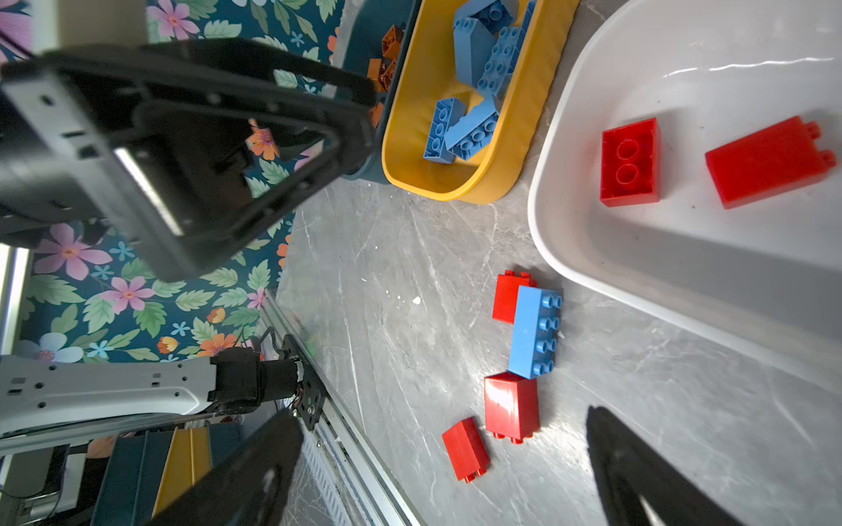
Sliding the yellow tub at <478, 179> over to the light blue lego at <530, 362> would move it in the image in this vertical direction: down.
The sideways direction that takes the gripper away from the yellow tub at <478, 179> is left.
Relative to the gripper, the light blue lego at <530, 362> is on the right.
